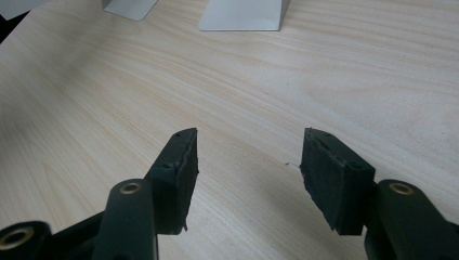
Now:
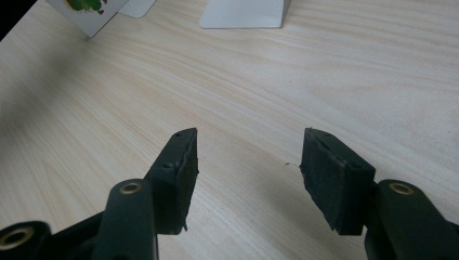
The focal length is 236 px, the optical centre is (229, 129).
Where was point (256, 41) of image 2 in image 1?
[254, 44]
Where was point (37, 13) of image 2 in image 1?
[37, 15]
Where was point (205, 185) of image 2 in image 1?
[204, 186]
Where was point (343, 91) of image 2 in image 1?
[340, 93]
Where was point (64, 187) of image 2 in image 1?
[64, 189]
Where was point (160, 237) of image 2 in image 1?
[160, 237]
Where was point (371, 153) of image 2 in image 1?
[368, 154]
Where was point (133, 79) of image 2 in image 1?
[133, 81]
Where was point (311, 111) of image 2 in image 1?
[308, 112]
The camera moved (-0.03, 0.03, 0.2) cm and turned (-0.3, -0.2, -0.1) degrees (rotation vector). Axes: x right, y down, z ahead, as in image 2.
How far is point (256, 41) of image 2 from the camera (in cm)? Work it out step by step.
Match in image 1: (254, 44)
Lens distortion: small
With the camera's turn undone = (254, 44) rotated by (0.3, 0.2, 0.1) degrees = (255, 43)
Shift in y = 43 - 41 = 2 px, too small to triangulate
Estimated depth ≈ 19.4 cm
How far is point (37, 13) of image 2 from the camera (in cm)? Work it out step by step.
Match in image 1: (37, 15)
Lens distortion: small
With the camera's turn undone = (37, 15) rotated by (0.3, 0.2, 0.1) degrees = (38, 13)
Shift in x = 38 - 37 = 1 px, too small to triangulate
Estimated depth ≈ 38.2 cm
